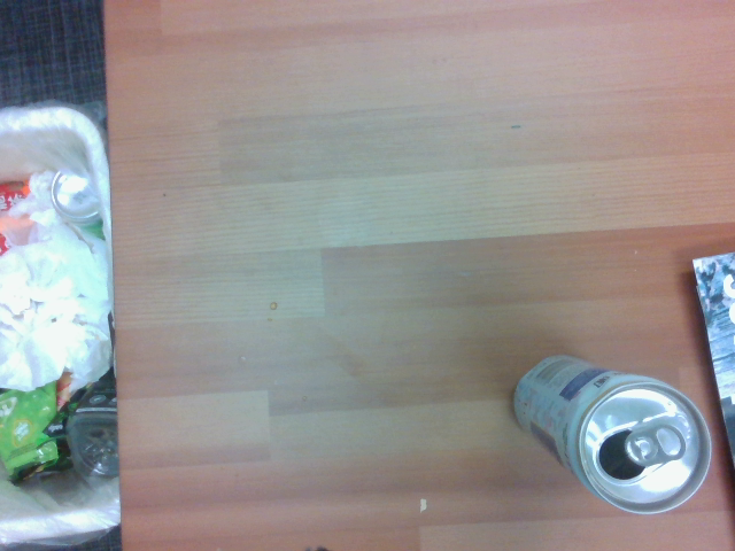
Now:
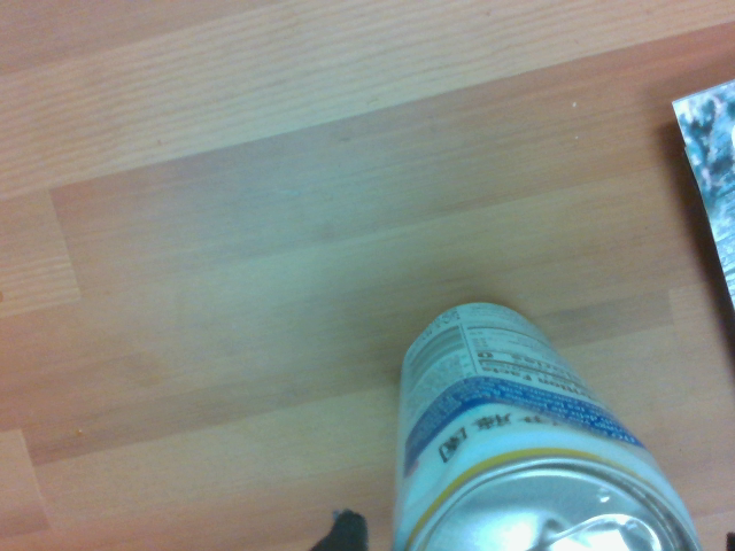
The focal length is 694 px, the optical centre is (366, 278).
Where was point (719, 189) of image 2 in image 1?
[714, 312]
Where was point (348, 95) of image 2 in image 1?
[506, 224]
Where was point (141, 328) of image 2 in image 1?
[358, 339]
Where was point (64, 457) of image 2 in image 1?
[294, 412]
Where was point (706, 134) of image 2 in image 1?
[710, 280]
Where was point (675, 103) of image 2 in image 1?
[694, 260]
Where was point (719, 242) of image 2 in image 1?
[711, 342]
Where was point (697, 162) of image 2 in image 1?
[703, 294]
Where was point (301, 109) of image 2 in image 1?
[477, 227]
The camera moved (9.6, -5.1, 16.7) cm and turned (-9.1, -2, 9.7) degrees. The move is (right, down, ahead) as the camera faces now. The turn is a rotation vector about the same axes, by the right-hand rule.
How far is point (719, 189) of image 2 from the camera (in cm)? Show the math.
Match in image 1: (714, 312)
Lens distortion: small
Without the rotation = (714, 312) rotated by (9.1, 2, -9.7) degrees = (740, 138)
Shift in y = 138 - 189 = -51 px
Pixels from centre = 138 - 278 = -140 px
Depth = (focal length * move down - pixels from centre * move ahead) / shift = (694 * (-5.1) - (-140) * 16.7) / (-51) = (-3539.4 - (-2338)) / (-51) = -1201.4 / (-51) = 23.6 cm
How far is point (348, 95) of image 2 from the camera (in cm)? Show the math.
Match in image 1: (506, 224)
Lens distortion: small
Without the rotation = (506, 224) rotated by (9.1, 2, -9.7) degrees = (515, 84)
Shift in x = 515 - 348 = 167 px
Pixels from centre = 515 - 366 = 149 px
Depth = (focal length * move right - pixels from centre * move ahead) / shift = (694 * 9.6 - 149 * 16.7) / 167 = (6662.4 - 2488.3) / 167 = 4174.1 / 167 = 25.0 cm
